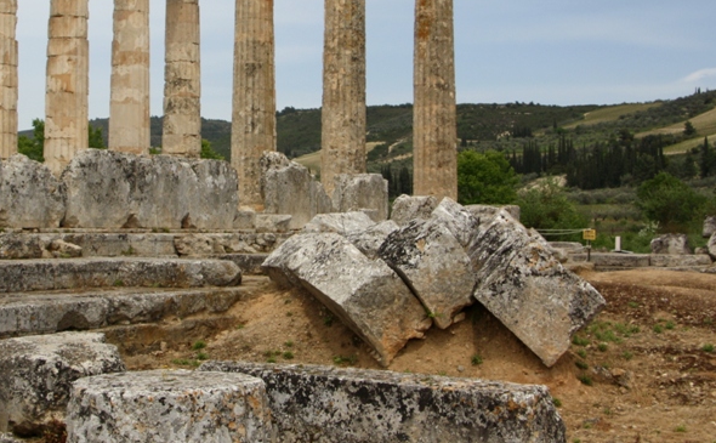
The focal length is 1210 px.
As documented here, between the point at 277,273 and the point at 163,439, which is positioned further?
the point at 277,273

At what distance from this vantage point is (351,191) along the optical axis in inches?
749

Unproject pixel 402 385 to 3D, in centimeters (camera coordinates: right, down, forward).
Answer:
(23, 87, 648)

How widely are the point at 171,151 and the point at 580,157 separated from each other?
5533cm

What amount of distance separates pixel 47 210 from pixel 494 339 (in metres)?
4.90

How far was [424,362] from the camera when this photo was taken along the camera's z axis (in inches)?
356

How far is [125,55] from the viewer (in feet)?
80.5

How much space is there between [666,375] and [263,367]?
4076mm

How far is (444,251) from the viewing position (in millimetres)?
9185

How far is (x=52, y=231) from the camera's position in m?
11.7

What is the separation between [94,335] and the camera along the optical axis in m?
7.25

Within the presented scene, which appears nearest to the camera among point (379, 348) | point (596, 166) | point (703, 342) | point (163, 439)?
point (163, 439)

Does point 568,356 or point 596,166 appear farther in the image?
point 596,166

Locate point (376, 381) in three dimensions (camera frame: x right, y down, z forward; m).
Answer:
(0.10, 0.86, 6.54)

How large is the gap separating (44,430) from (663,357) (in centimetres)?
552

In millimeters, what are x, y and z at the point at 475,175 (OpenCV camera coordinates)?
(5292, -2103, 55387)

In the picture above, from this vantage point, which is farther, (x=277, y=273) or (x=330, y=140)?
(x=330, y=140)

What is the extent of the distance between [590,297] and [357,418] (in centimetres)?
313

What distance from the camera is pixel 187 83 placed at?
25.7 meters

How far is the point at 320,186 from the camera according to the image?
18.1m

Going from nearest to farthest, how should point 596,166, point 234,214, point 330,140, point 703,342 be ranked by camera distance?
point 703,342, point 234,214, point 330,140, point 596,166

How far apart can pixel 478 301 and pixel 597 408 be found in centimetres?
117

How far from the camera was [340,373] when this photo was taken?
21.8 ft
